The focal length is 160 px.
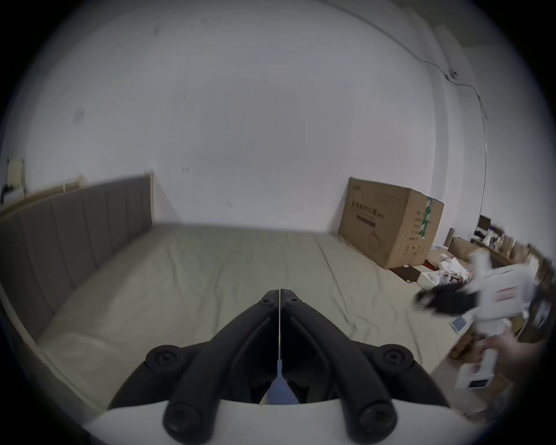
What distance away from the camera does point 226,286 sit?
1.787 ft

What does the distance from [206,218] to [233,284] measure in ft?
2.314

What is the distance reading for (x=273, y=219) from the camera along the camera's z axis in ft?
4.028

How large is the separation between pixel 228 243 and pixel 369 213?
0.936m

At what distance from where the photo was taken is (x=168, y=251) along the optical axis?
68.2 cm

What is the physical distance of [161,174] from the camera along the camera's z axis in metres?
0.944

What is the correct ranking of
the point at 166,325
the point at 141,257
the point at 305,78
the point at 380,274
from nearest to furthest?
the point at 166,325 → the point at 141,257 → the point at 380,274 → the point at 305,78

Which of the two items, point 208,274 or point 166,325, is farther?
point 208,274

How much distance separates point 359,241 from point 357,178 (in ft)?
1.603

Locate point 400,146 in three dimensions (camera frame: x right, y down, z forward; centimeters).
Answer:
(123.7, -77.6, 124.3)

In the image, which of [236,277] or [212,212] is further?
[212,212]

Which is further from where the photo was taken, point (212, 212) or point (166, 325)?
point (212, 212)

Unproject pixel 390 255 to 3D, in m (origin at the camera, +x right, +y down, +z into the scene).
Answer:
(0.659, 0.188, 0.811)

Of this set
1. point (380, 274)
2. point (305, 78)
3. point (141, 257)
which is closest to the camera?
point (141, 257)

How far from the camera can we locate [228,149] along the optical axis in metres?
1.006

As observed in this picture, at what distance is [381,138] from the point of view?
1.184m

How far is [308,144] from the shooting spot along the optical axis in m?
1.100

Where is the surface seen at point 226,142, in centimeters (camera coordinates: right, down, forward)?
(-35.1, -54.2, 98.8)

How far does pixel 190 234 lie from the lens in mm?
911

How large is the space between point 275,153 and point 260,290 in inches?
35.27

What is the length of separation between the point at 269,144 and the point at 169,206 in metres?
0.836

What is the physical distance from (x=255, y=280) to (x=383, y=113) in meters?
1.727

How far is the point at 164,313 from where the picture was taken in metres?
0.361
